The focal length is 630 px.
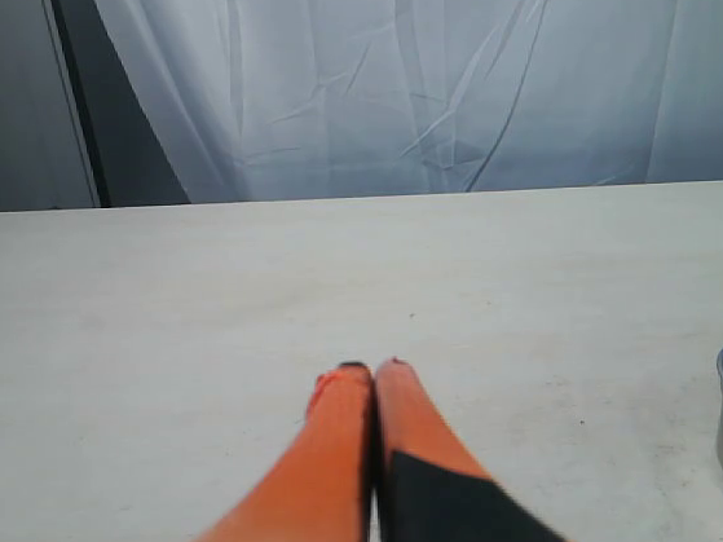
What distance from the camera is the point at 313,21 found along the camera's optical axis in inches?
27.13

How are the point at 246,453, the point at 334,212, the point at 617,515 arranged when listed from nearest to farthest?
1. the point at 617,515
2. the point at 246,453
3. the point at 334,212

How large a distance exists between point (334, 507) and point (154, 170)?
828mm

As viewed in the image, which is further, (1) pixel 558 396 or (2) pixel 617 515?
(1) pixel 558 396

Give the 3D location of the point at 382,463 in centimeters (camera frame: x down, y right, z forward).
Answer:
(2.9, 0.3, 9.7)

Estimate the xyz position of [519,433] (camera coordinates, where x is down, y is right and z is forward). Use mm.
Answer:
(97, 94, 387)

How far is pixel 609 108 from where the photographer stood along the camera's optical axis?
0.748 meters

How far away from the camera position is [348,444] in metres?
0.088

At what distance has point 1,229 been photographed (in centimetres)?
66.4

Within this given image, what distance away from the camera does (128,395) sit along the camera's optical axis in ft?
1.414

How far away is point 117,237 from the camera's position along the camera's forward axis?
0.633 meters

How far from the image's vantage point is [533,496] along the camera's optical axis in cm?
34.9

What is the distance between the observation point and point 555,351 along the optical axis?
1.486 feet

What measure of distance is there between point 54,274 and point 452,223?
0.372m

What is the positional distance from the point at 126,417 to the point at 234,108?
43.2 centimetres

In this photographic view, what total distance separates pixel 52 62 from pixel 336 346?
56.1 cm

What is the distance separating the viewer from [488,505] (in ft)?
0.241

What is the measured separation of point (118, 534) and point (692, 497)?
0.300 meters

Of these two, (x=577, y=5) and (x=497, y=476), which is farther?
(x=577, y=5)

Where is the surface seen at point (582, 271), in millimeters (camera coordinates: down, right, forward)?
(0, 190, 547)

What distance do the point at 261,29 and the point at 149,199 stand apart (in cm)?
29.9

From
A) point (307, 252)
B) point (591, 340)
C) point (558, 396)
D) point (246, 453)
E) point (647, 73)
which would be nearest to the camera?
point (246, 453)
